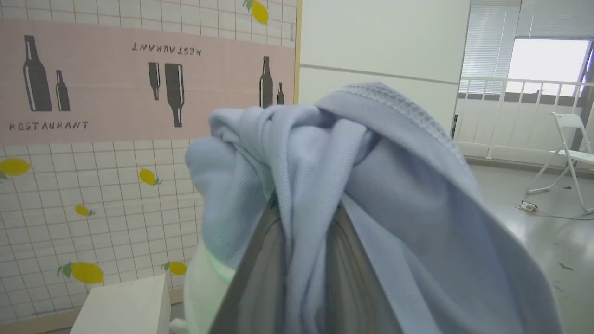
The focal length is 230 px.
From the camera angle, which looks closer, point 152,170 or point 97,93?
point 97,93

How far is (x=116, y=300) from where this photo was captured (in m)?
0.647

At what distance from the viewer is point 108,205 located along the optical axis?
677 millimetres

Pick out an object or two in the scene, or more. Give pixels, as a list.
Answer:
- cloth (371,185)

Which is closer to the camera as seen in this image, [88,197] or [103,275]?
[88,197]

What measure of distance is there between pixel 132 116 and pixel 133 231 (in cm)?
37.3

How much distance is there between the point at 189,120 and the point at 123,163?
0.759 ft

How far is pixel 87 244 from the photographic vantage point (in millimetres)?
680

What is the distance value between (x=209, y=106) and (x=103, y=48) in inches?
11.90

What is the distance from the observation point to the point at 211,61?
0.682m

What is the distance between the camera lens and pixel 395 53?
29.95 inches

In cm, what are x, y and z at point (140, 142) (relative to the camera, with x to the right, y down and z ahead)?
(-46.7, -4.7, 66.9)

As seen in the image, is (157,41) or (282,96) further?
(282,96)

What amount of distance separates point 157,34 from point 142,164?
382 mm

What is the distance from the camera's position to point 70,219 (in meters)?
0.647

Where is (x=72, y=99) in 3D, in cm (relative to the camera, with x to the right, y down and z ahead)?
(-60.3, -15.6, 58.3)

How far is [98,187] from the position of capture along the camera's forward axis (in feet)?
2.151

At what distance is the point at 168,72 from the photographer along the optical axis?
64.7 cm
